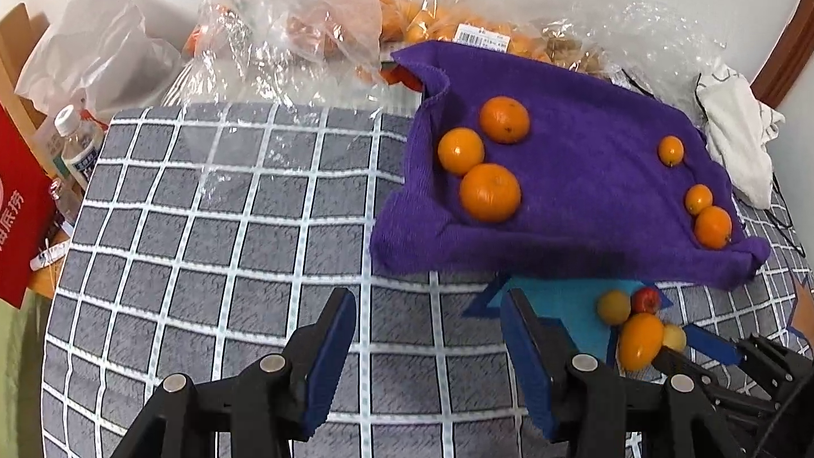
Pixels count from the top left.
<question>Before I do anything, I need to know how wide the orange near column 488, row 189 is.</question>
<answer>Something like 4.0 cm.</answer>
<question>Length of the straight line joining the orange near column 488, row 189 and the yellow fruit near column 613, row 306?</question>
<answer>Just about 11.3 cm.</answer>
<question>I'd like the distance from the camera to the yellow fruit near column 613, row 306.</question>
<answer>The camera is 19.6 cm from the yellow fruit near column 613, row 306.</answer>
